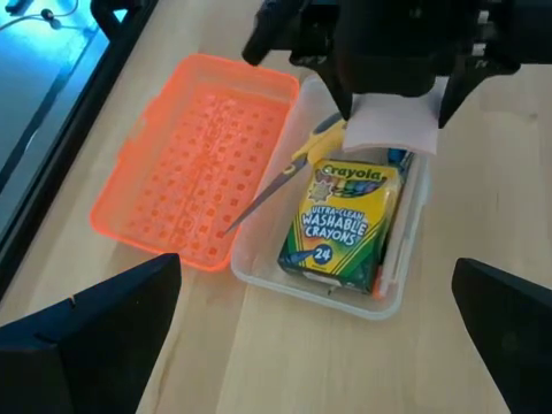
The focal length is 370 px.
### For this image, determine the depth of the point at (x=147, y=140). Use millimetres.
380 millimetres

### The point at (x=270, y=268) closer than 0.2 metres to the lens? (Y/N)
N

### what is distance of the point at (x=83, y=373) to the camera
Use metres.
0.065 metres

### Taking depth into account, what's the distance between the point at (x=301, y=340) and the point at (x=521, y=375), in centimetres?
22.4 centimetres

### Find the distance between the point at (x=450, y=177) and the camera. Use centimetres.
32.9 centimetres

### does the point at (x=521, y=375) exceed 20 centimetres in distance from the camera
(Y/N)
N

